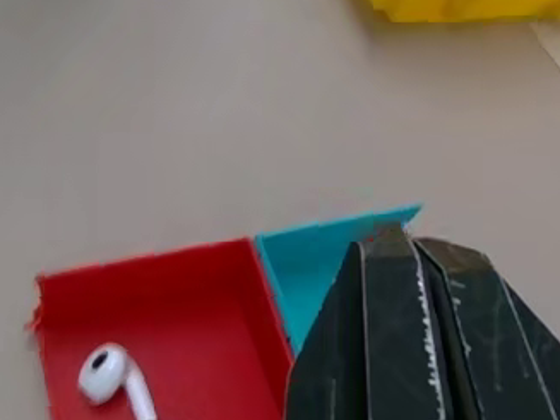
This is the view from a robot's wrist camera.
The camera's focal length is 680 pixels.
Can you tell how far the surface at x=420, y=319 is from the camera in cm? 6.7
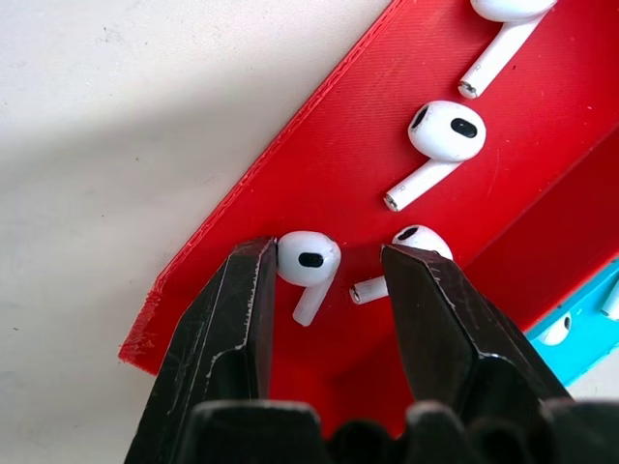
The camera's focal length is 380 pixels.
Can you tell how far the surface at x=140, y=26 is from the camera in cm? 8.7
